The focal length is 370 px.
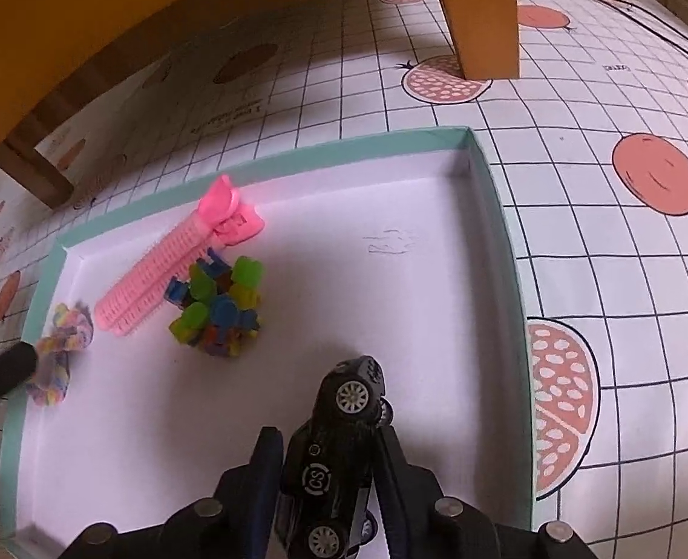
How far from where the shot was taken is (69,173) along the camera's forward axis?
1.187ft

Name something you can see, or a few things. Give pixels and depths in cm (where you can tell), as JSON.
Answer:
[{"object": "shallow teal-rimmed white box", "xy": [498, 251], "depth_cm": 13.5}, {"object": "pink hair roller", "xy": [172, 271]}, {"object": "pastel braided rope", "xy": [65, 330]}, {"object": "black toy car", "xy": [334, 458], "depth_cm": 9.7}]

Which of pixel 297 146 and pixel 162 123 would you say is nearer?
pixel 297 146

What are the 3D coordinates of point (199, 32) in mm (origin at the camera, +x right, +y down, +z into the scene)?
(-88, -166, 192)

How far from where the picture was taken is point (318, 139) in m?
0.224

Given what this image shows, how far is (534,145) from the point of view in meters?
0.179

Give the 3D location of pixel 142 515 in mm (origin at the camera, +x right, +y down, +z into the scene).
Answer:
(-99, 112, 135)

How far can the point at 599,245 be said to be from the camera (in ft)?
0.466

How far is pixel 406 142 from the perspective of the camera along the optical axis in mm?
166

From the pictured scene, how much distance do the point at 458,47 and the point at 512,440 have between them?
0.734 feet

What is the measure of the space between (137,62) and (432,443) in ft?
0.953

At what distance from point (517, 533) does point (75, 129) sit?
687 mm

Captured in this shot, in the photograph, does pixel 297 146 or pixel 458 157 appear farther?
pixel 297 146

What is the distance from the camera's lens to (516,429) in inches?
4.14

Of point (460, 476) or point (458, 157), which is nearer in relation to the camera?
point (460, 476)

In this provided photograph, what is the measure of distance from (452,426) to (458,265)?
6.7cm

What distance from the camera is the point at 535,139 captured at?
7.11 inches

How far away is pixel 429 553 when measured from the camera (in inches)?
2.35
